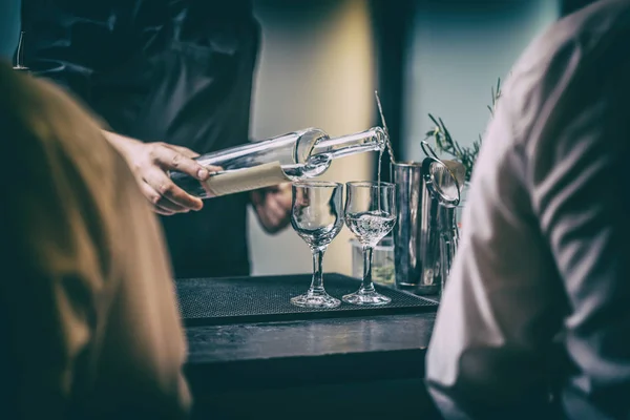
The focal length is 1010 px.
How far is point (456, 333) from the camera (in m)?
0.923
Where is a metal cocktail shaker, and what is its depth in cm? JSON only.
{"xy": [415, 231], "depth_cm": 136.0}
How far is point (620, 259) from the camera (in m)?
0.870
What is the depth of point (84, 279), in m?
0.776
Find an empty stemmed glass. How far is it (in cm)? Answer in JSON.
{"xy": [317, 232], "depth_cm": 123.6}
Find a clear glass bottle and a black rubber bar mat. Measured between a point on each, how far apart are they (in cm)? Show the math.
Clear glass bottle: pixel (277, 161), depth ≈ 127.7 cm
Black rubber bar mat: pixel (278, 297), depth ≈ 126.6 cm
Offset across the image ≈ 17.1 cm
Depth offset = 127.7 − 126.6 = 1.1 cm
Distance = √(offset across the image² + depth offset²) = √(17.1² + 1.1²) = 17.1 cm
